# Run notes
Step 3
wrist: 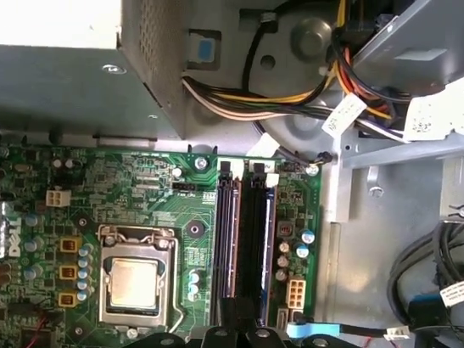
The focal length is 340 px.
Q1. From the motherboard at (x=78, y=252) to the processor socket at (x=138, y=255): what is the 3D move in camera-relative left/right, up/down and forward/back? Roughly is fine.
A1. right 4 centimetres, down 0 centimetres and back 0 centimetres

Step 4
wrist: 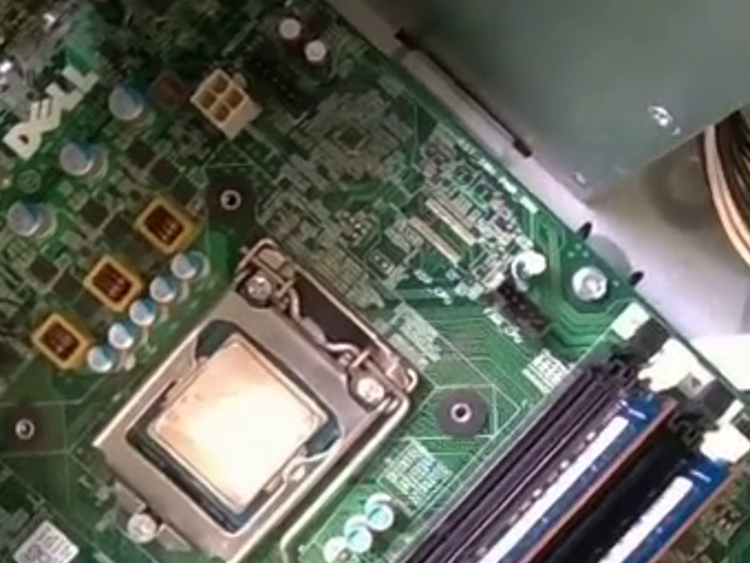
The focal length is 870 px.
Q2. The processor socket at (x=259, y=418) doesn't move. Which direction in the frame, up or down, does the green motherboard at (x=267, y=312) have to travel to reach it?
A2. down

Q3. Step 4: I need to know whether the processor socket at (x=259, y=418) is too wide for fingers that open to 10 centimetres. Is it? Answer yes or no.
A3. no

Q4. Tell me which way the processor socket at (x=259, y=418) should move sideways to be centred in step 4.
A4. right

